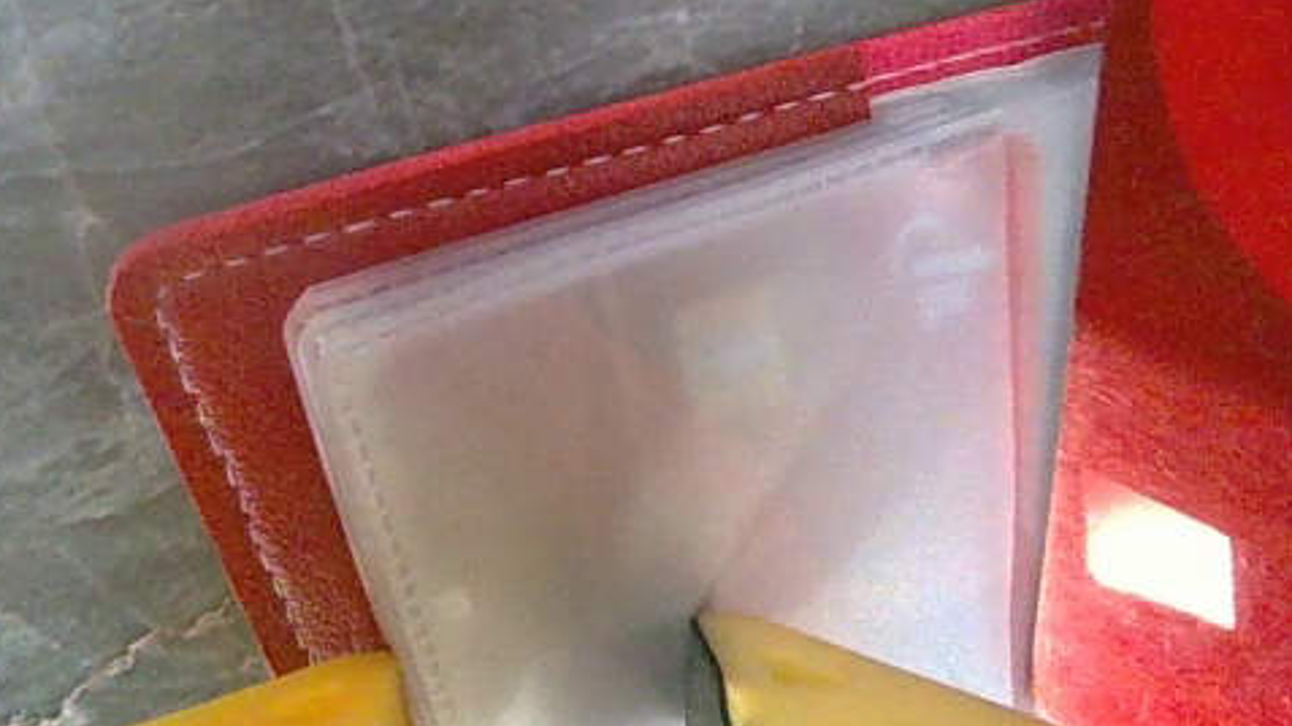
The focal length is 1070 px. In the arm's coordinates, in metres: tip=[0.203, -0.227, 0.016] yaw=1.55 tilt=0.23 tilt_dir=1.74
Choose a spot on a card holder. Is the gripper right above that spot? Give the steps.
Card holder: at (223, 356)
Where the gripper would land: (547, 673)
Error right in the image: about -0.024 m
Error up in the image: about 0.033 m
Image right, in the arm's axes = (cos(yaw), sin(yaw)) = (cos(1.55), sin(1.55)) = (0.021, 1.000)
Image up, in the arm's axes = (-sin(yaw), cos(yaw)) = (-1.000, 0.021)
Move = error right * image right + error up * image up = -0.024 * (0.021, 1.000) + 0.033 * (-1.000, 0.021) = (-0.034, -0.023) m
Target = tip + move = (0.203, -0.227) + (-0.034, -0.023) = (0.169, -0.250) m
Distance to move = sqrt((-0.034)^2 + (-0.023)^2) = 0.041 m
Lined up (within 0.02 m)? 0.041 >= 0.02, so no
